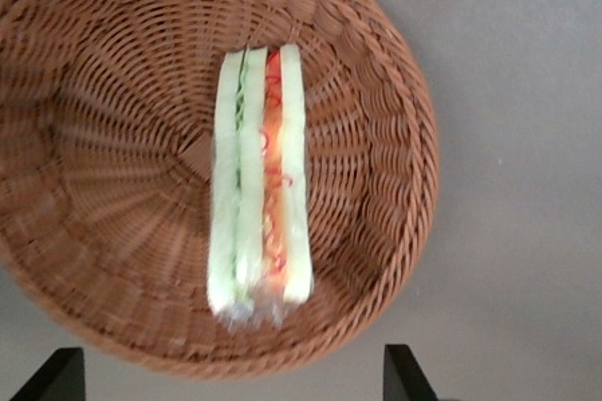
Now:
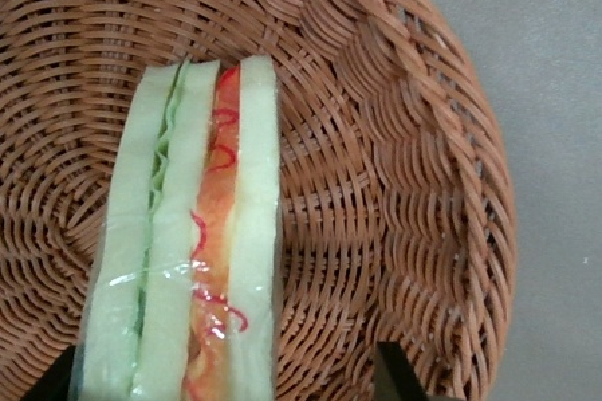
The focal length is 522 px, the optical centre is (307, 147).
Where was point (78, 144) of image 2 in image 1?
[184, 101]
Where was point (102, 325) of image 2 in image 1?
[221, 185]
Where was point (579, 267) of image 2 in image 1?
[496, 166]
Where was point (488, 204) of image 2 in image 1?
[421, 123]
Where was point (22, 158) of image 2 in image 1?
[149, 112]
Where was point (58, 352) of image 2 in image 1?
[171, 233]
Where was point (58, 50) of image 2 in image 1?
[169, 45]
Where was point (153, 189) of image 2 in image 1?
[238, 120]
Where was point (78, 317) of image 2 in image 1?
[185, 208]
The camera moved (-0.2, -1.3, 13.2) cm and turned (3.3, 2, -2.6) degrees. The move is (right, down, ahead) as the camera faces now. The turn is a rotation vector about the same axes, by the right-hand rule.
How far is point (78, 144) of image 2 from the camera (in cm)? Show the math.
Match in image 1: (184, 101)
Lens distortion: small
With the camera's turn undone = (184, 101) rotated by (-3.3, -2, 2.6) degrees = (167, 125)
Disparity in x = 167 - 78 = 89 px
Pixels from centre = 167 - 307 = -140 px
Depth = (focal length * move right - pixels from centre * move ahead) / disparity = (522 * (-0.2) - (-140) * 13.2) / 89 = (-104.4 - (-1848)) / 89 = 1743.6 / 89 = 19.6 cm
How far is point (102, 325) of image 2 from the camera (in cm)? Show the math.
Match in image 1: (221, 185)
Lens distortion: small
With the camera's turn undone = (221, 185) rotated by (-3.3, -2, 2.6) degrees = (199, 211)
Disparity in y = 211 - 325 = -114 px
Pixels from centre = 211 - 147 = 64 px
Depth = (focal length * move down - pixels from centre * move ahead) / disparity = (522 * (-1.3) - 64 * 13.2) / (-114) = (-678.6 - 844.8) / (-114) = -1523.4 / (-114) = 13.4 cm
